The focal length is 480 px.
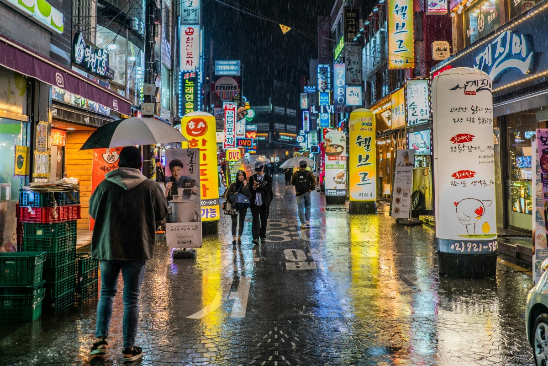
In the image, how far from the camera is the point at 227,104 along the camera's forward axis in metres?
37.0

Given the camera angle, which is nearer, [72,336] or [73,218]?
[72,336]

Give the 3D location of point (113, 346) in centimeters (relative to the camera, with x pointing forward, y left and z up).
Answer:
(495, 164, -166)

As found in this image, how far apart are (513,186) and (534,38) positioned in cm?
359

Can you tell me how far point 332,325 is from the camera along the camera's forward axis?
562cm

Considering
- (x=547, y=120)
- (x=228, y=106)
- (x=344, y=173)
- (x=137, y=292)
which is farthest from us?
(x=228, y=106)

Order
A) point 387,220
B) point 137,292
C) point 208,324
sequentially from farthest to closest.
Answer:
point 387,220 > point 208,324 > point 137,292

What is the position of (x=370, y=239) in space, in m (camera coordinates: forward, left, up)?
(12.31, -2.45, -1.45)

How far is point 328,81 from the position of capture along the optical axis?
4594 centimetres

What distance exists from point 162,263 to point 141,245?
4975 mm

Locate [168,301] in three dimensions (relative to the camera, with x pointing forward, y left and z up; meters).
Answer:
(6.67, 1.46, -1.63)

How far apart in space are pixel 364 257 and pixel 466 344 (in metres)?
4.98

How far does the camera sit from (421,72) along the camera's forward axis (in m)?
21.1

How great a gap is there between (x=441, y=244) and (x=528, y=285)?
1402 mm

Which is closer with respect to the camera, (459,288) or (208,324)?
(208,324)

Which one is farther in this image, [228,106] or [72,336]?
[228,106]

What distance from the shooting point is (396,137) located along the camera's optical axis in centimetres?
2402

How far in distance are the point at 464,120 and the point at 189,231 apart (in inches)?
218

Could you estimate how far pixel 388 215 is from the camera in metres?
18.4

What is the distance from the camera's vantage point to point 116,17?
16.4 meters

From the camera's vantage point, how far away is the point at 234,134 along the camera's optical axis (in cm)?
3653

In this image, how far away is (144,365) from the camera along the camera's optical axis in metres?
4.45

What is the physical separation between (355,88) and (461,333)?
2441 cm
